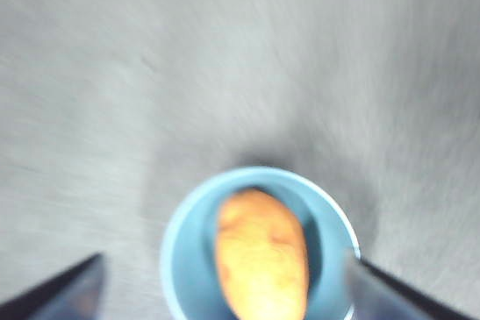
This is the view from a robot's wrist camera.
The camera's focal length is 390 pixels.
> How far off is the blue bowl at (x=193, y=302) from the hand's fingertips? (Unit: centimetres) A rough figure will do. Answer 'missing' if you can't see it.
14 cm
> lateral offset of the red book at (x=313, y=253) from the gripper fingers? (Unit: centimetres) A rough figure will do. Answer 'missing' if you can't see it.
missing
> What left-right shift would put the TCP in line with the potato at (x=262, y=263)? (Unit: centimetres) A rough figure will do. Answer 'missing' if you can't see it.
2 cm to the right
